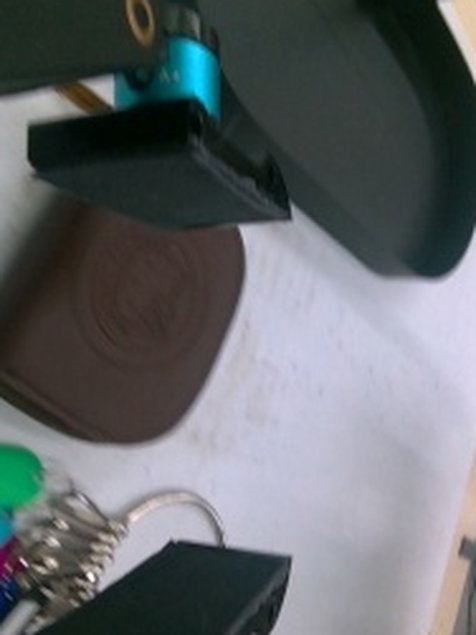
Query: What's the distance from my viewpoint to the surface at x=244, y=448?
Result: Approx. 28.9 centimetres.
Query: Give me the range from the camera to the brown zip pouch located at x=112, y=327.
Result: Approx. 19.5 centimetres.
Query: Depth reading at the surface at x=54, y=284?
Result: Approx. 18.1 centimetres.
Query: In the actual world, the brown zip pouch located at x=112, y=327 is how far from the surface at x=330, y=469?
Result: Approx. 20.8 centimetres.
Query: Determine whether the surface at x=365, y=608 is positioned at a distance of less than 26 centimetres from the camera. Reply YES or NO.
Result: NO.
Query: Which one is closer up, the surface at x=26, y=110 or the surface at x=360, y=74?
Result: The surface at x=26, y=110.
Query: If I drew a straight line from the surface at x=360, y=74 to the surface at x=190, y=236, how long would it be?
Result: Approx. 18.7 centimetres.
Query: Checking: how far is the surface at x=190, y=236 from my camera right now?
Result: Approx. 21.9 centimetres.
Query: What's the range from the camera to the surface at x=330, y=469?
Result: Approx. 34.8 centimetres.
